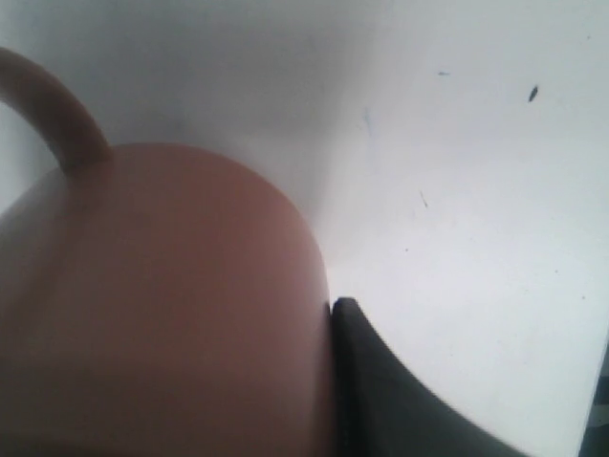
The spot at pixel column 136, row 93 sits 13 cm from the camera.
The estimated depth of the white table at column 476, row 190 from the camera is 14 cm.
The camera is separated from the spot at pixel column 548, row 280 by 16 cm.
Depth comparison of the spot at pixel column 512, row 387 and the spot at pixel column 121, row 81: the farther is the spot at pixel column 512, row 387.
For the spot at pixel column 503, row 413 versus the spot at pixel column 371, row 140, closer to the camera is the spot at pixel column 371, row 140.
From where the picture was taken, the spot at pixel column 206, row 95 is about 13 cm away.
